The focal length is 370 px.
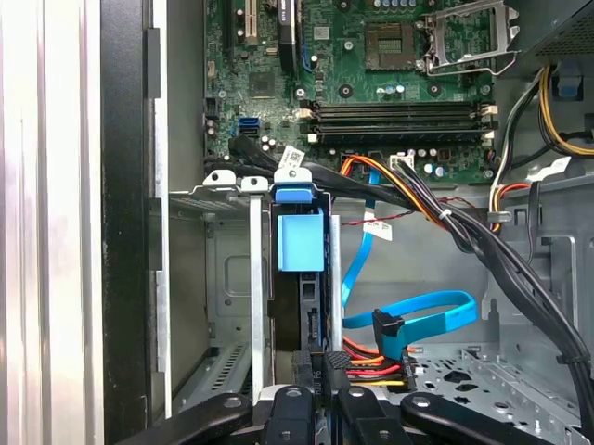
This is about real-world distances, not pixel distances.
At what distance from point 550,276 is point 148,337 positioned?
1.043 ft

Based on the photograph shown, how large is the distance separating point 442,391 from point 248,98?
271 mm

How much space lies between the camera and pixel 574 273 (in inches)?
8.69

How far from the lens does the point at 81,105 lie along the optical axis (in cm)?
33.7

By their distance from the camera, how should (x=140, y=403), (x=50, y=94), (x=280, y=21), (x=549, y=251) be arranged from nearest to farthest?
(x=140, y=403) < (x=280, y=21) < (x=549, y=251) < (x=50, y=94)

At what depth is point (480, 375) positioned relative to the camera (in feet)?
0.906

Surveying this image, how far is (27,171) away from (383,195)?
0.320 m

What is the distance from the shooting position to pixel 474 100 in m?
0.302

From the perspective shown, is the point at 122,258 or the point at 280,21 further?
the point at 280,21

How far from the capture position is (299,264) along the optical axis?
170 mm

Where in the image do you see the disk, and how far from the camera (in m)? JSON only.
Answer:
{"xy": [299, 279], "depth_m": 0.175}

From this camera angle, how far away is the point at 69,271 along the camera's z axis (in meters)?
0.334

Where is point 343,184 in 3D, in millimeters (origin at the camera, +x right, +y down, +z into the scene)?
(33, -29, 247)

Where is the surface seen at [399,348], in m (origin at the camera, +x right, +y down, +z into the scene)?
(0.050, 0.058, 0.177)

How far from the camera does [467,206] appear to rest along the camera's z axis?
317 millimetres

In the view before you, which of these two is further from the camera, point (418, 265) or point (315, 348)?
point (418, 265)

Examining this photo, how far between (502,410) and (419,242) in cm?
14.6

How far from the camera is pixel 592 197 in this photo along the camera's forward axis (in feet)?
0.672
